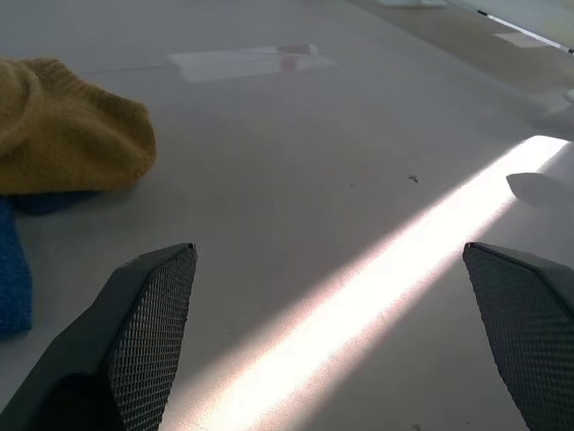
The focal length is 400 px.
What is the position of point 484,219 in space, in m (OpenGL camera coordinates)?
(0.127, -0.002, -0.254)

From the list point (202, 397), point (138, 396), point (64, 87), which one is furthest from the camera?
point (64, 87)

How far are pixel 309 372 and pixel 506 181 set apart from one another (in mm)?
227

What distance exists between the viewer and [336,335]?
0.558 ft

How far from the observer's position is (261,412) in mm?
140

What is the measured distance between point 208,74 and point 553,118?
0.36m

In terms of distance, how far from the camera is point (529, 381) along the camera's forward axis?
0.240 ft

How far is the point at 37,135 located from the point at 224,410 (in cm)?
14.7

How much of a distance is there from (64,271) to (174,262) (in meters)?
0.10

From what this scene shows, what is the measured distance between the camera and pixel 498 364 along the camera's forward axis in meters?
0.09

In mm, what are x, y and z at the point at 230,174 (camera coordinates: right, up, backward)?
(-33, 24, -240)

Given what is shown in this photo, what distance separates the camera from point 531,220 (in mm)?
263

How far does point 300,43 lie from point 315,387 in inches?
15.08

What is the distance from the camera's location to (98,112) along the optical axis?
21.6cm

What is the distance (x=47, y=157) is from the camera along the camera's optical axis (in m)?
0.18

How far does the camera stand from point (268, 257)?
0.644 feet

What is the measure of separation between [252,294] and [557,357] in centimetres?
12.8

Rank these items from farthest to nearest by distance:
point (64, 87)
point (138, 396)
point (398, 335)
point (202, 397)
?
point (64, 87), point (398, 335), point (202, 397), point (138, 396)

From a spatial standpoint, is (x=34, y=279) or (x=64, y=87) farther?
(x=64, y=87)

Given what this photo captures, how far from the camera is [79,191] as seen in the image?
206 millimetres

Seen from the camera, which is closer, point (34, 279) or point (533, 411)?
point (533, 411)

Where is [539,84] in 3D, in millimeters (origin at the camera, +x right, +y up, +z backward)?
(322, 167, -503)

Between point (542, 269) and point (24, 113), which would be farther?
point (24, 113)
